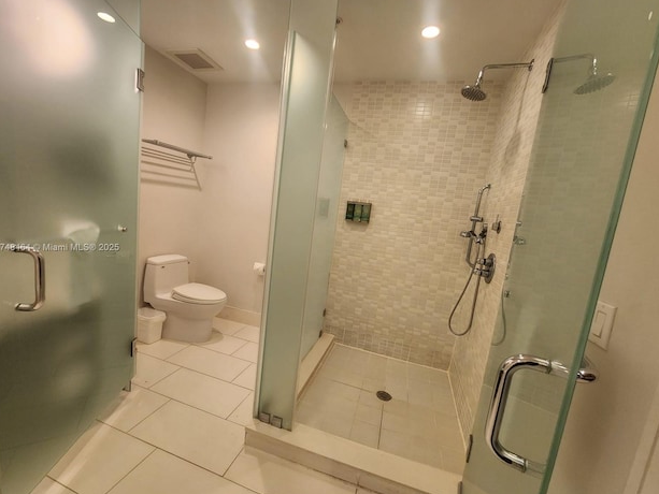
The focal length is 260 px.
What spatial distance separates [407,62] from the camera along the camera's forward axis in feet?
6.40

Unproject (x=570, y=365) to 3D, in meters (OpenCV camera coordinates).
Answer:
(0.45, 0.22, 0.49)

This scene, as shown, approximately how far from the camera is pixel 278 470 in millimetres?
1320

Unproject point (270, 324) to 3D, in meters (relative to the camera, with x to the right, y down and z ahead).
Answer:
(-0.32, 0.42, 1.40)

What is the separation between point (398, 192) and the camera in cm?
230

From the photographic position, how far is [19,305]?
0.97 m

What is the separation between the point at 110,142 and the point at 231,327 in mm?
2001

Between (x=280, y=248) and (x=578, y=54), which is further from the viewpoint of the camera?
(x=280, y=248)

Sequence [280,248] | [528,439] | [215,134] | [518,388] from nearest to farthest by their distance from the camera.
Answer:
[528,439]
[518,388]
[280,248]
[215,134]

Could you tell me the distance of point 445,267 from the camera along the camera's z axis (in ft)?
7.36

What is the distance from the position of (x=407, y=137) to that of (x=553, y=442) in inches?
86.1

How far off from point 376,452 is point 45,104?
2.17m

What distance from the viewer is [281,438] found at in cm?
137

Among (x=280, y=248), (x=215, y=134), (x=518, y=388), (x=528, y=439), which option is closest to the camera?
(x=528, y=439)

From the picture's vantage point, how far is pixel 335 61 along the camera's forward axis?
2050mm

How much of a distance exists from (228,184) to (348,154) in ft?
4.33

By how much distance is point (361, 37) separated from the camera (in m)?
1.73

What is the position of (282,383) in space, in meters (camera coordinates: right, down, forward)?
(-0.26, 0.75, 1.42)

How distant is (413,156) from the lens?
7.33ft

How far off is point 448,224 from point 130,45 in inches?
94.2

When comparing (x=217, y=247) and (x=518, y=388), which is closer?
(x=518, y=388)

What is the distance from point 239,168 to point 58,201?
173 centimetres

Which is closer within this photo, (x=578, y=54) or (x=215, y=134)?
(x=578, y=54)
